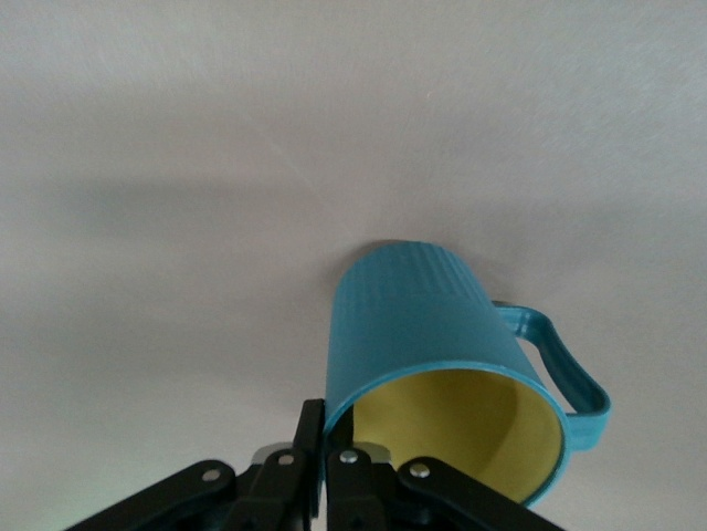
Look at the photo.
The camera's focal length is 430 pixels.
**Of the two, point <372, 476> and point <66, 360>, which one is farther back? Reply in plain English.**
Of point <372, 476> and point <66, 360>, the more remote from the camera is point <66, 360>.

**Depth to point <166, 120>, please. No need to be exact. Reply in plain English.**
The distance between the camera and point <166, 120> comes out to 0.21 m.

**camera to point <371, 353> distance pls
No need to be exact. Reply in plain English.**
The distance between the lens and point <371, 353> is 0.14 m.

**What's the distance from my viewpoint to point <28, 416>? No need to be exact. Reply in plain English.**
In this image, the depth of point <28, 416> is roughly 0.29 m.

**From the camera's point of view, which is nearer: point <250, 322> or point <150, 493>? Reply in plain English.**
Comparing point <250, 322> and point <150, 493>, the smaller distance from the camera belongs to point <150, 493>.

